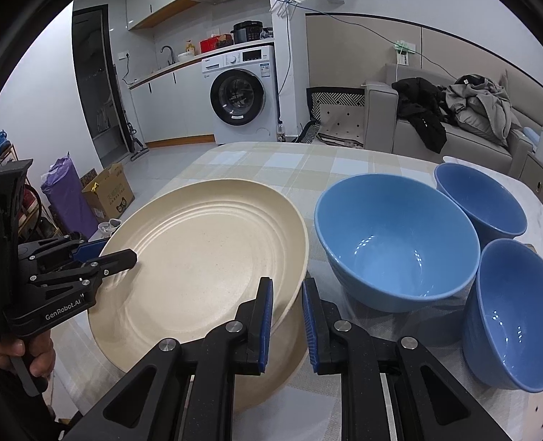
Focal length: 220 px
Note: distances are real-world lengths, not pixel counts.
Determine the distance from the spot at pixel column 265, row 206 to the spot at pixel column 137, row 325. ~168 mm
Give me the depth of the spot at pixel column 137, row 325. ~155 mm
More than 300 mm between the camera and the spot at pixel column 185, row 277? Nope
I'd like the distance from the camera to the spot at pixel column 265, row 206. ~209 mm
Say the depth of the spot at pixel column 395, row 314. ~197 mm
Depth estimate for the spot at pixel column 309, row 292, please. ~102 mm
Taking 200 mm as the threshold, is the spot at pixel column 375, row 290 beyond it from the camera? Nope
